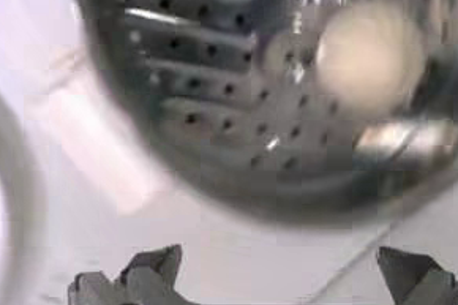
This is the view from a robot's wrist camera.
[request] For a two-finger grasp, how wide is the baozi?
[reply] around 70 millimetres
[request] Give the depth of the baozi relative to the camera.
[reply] around 323 millimetres
